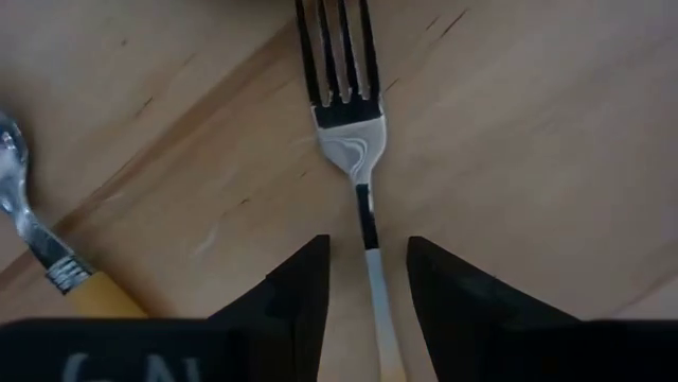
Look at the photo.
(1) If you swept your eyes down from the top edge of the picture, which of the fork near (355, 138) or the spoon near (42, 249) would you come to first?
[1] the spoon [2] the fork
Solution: [2] the fork
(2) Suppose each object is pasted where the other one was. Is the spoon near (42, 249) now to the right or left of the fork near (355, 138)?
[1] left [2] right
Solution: [2] right
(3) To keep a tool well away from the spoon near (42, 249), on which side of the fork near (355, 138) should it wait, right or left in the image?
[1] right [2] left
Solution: [1] right
